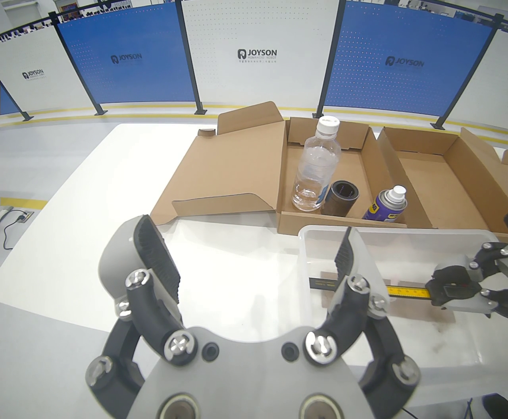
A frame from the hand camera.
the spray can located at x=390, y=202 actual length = 63 mm
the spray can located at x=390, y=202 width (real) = 42 mm
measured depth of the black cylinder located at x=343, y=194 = 359 mm
